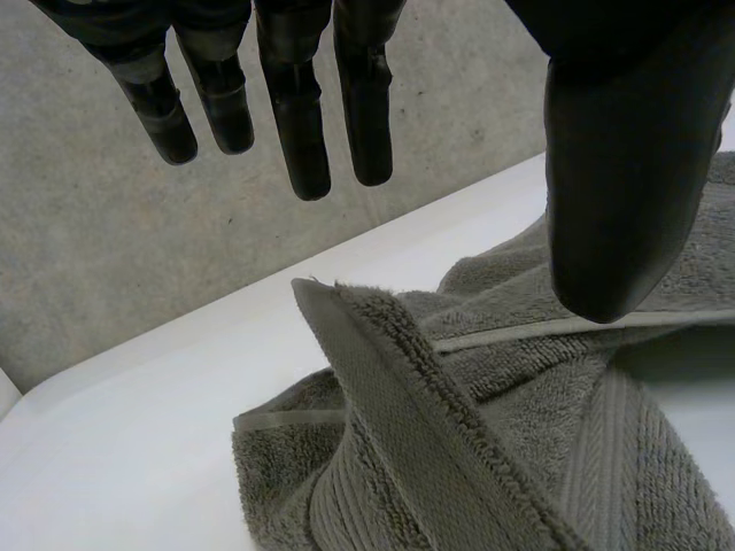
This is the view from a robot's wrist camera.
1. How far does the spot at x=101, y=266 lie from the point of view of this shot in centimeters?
62.3 cm.
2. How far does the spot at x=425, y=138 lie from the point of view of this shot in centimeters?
72.3 cm.
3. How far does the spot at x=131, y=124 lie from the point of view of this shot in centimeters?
59.1 cm.
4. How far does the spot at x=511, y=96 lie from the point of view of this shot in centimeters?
75.2 cm.
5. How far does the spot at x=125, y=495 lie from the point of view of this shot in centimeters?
30.2 cm.
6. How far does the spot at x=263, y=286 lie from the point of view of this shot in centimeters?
65.3 cm.
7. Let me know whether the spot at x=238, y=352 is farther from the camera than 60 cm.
No.
